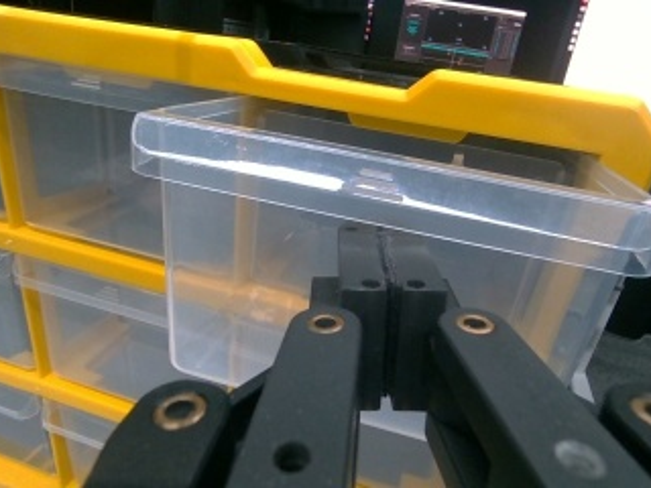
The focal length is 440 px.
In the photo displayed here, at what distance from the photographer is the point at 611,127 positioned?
0.410 ft

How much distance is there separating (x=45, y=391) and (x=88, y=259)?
0.348 feet

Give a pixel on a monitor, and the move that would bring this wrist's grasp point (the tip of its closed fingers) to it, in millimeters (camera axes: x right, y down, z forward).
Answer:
[462,35], offset (368, -586, 1096)

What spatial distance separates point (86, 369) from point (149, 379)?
0.139 feet

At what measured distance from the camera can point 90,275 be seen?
0.219 meters

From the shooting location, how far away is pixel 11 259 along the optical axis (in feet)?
0.756

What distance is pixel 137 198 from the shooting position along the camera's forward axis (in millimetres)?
202

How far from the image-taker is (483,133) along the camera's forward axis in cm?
13.6

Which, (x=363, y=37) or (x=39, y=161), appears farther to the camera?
(x=363, y=37)

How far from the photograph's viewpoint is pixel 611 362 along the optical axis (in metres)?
1.619

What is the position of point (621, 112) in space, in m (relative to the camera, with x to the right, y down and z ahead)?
(0.085, -0.038, 0.123)

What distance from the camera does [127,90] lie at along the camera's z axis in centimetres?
16.9

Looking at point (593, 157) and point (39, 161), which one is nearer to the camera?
point (593, 157)

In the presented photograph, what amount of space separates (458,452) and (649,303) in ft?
6.761

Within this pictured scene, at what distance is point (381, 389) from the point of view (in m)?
0.091

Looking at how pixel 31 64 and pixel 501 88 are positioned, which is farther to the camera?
pixel 31 64

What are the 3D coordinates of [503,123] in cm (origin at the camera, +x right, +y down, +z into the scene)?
(5.5, -3.7, 13.3)

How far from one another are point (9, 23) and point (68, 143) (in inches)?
1.93

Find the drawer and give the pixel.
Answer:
[519,218]
